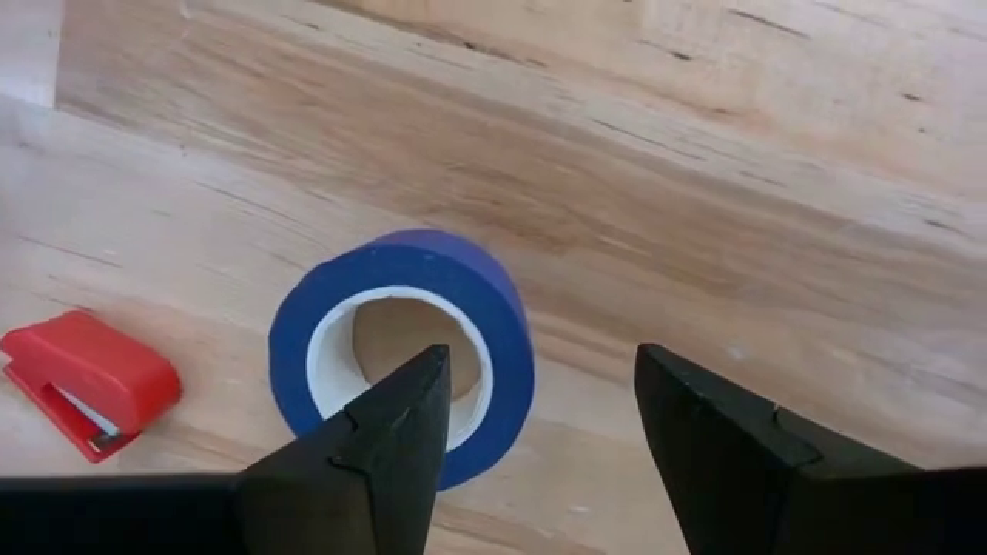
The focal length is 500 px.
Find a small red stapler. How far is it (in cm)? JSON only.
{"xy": [80, 383], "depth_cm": 13.1}
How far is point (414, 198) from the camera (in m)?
0.133
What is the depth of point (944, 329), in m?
0.133
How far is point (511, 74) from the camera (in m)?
0.126
